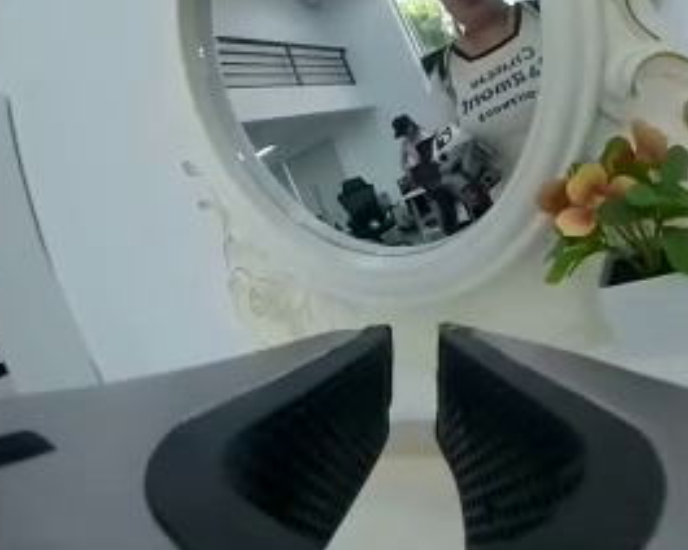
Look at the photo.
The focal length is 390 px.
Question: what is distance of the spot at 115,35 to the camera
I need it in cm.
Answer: 57 centimetres.

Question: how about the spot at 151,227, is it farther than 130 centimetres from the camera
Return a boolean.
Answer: False

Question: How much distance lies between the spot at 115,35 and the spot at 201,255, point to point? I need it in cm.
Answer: 41 centimetres.

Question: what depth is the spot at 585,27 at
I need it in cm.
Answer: 21 centimetres.

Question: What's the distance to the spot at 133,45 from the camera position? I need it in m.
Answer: 0.54 metres.

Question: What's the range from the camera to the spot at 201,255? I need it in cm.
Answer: 63 centimetres.

